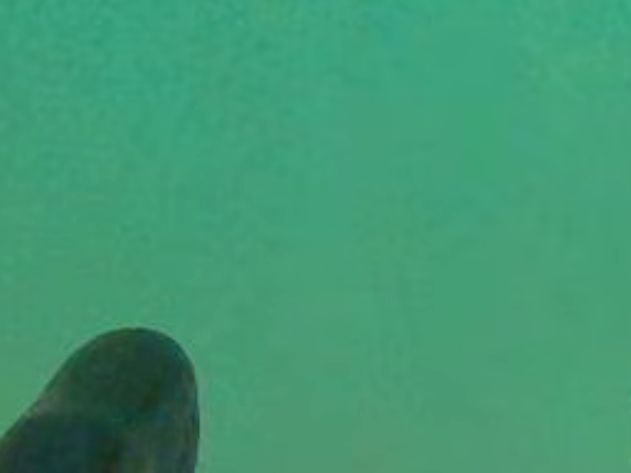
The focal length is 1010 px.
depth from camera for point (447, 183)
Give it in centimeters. 19.9
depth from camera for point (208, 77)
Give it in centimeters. 18.1
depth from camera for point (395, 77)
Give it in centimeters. 18.7
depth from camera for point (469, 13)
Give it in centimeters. 18.3
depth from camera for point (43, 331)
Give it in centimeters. 20.1
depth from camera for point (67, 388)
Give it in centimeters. 8.6
